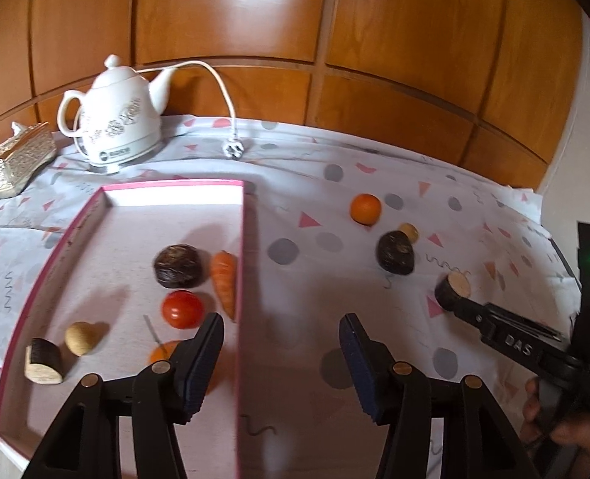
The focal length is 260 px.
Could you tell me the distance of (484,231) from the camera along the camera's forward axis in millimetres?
372

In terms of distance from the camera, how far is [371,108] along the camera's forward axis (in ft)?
1.50

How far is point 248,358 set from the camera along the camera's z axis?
162 millimetres

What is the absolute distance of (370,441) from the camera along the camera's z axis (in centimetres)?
12.6

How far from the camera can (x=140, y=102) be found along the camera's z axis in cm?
30.5

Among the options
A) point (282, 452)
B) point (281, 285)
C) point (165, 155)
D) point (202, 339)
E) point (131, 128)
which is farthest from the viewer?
point (165, 155)

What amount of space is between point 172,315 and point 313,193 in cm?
24.1

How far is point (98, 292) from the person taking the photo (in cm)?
17.3

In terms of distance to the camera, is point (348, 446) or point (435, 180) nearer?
point (348, 446)

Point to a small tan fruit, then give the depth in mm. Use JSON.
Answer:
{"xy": [81, 337], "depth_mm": 122}

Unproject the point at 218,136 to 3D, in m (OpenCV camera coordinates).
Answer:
(-0.143, -0.198, 0.443)

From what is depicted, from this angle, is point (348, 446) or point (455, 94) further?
point (455, 94)

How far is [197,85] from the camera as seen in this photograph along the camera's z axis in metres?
0.42

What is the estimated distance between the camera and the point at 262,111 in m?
0.47

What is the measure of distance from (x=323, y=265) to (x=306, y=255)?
0.02m

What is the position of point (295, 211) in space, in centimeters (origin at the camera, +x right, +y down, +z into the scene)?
(0.1, -3.3, 30.0)

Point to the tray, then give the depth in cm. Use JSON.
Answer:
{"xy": [220, 227], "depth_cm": 25.6}

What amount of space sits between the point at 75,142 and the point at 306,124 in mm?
487

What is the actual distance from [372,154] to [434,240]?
239 mm

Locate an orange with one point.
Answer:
(164, 353)
